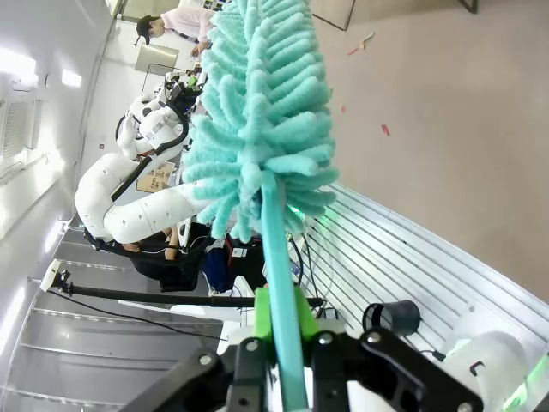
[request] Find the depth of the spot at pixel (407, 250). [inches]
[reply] Somewhere near 23.5 inches.
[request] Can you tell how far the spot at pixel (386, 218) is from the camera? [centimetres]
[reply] About 65.9 centimetres from the camera.
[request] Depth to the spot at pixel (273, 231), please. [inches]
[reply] Estimated at 5.2 inches.
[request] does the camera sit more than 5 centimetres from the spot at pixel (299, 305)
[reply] yes
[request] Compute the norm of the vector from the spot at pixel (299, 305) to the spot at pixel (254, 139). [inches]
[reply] Estimated: 3.0 inches.
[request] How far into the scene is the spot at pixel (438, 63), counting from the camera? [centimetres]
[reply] It's roughly 49.5 centimetres from the lens.
